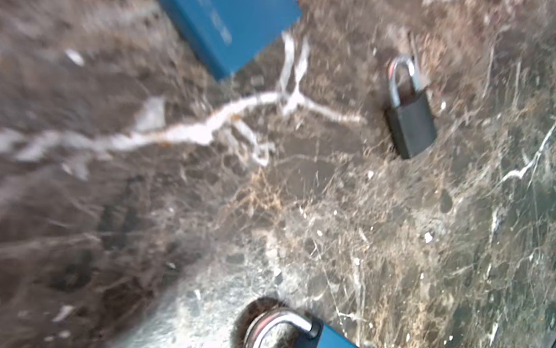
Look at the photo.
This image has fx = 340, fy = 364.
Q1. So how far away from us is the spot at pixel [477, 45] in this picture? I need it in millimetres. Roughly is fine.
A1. 247 mm

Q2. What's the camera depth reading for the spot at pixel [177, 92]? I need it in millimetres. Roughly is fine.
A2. 131 mm

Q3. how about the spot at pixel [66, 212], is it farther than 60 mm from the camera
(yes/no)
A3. Yes

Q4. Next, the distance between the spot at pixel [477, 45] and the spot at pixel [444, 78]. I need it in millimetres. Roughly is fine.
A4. 55 mm

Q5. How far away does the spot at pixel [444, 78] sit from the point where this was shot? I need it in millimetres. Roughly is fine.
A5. 223 mm

